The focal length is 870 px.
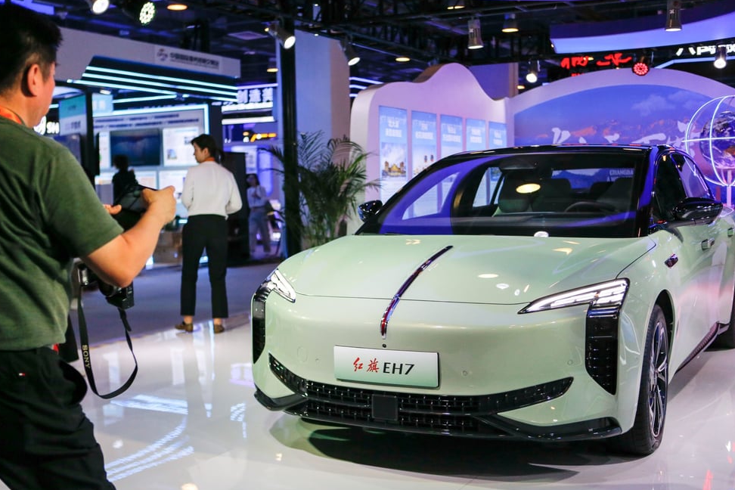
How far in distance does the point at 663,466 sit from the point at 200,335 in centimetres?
425

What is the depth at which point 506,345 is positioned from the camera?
123 inches

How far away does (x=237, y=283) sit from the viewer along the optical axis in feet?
36.3

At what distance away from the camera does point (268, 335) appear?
3629 mm

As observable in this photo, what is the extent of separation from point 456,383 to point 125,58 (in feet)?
32.7

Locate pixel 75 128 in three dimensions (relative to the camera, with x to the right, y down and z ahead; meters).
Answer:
(-4.56, -1.82, 13.57)

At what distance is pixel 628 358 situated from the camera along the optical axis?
3225 mm

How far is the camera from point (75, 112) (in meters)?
13.6

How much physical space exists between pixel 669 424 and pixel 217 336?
3809mm

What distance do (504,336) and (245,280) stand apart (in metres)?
8.72

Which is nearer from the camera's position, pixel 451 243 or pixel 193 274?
pixel 451 243

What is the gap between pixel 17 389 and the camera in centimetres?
164

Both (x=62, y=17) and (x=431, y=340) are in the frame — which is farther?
(x=62, y=17)

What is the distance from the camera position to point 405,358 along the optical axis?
3.22 m

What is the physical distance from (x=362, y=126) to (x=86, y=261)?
905 centimetres

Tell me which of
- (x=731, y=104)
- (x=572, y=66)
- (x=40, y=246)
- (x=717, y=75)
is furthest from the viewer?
(x=717, y=75)

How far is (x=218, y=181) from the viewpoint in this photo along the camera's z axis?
6.88 m

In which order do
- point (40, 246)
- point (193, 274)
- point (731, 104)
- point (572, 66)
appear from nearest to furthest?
point (40, 246), point (193, 274), point (731, 104), point (572, 66)

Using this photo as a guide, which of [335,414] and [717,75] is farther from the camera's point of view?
[717,75]

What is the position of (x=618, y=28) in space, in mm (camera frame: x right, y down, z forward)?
(4437, -3835, 15407)

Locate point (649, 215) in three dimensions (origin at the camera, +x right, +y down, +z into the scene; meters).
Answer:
(1.26, -0.13, 3.90)

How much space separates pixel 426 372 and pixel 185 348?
3490 mm

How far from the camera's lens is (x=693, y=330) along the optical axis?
14.3 ft
